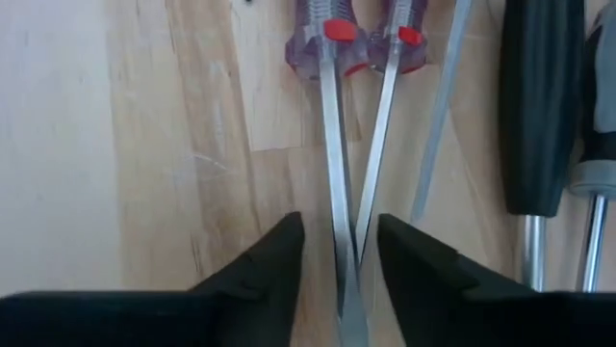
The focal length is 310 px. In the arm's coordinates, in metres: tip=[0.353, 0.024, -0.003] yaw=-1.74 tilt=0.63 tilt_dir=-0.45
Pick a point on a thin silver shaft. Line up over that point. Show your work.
Thin silver shaft: pixel (598, 211)
Spot straight below the gripper: (341, 228)
Offset right in the image ≈ 0.105 m
Offset up in the image ≈ 0.007 m
Image right, in the arm's axes = (cos(yaw), sin(yaw)) = (cos(-1.74), sin(-1.74)) = (-0.168, -0.986)
Image up, in the arm's axes = (-sin(yaw), cos(yaw)) = (0.986, -0.168)
Move = offset right · image right + offset up · image up = 0.105 · (-0.168, -0.986) + 0.007 · (0.986, -0.168) = (-0.011, -0.105) m
New position = tip + move = (0.353, 0.024) + (-0.011, -0.105) = (0.342, -0.081) m
Distance to move = √((-0.011)² + (-0.105)²) = 0.106 m
Lined up already (within 0.02 m)? 0.106 ≥ 0.02, so no
